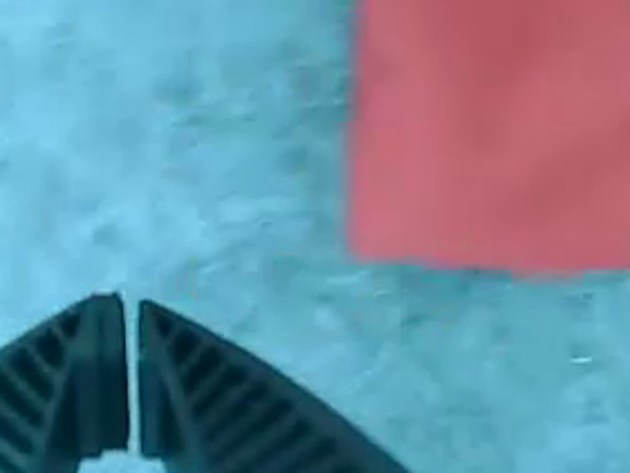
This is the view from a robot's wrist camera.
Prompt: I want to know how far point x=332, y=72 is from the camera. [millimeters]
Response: Depth: 268 mm.

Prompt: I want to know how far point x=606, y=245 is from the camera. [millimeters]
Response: Depth: 271 mm.

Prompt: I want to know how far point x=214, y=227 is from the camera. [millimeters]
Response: Depth: 269 mm.

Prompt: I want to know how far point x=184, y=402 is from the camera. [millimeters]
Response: Depth: 111 mm.

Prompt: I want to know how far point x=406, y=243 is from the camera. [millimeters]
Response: Depth: 267 mm.

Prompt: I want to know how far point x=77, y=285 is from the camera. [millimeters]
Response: Depth: 267 mm.

